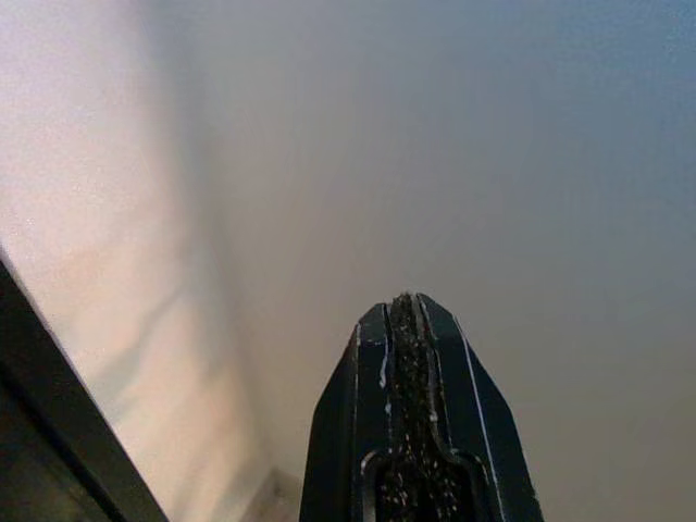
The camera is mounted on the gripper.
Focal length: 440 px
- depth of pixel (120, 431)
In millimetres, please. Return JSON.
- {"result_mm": 472}
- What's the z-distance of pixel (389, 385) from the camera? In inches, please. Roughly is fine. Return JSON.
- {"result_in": 3}
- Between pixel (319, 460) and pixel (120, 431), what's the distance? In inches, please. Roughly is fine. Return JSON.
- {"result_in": 19}
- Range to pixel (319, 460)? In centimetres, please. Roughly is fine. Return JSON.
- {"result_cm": 7}
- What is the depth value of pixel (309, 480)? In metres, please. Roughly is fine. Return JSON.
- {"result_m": 0.07}
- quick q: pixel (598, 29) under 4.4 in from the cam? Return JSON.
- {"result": false}
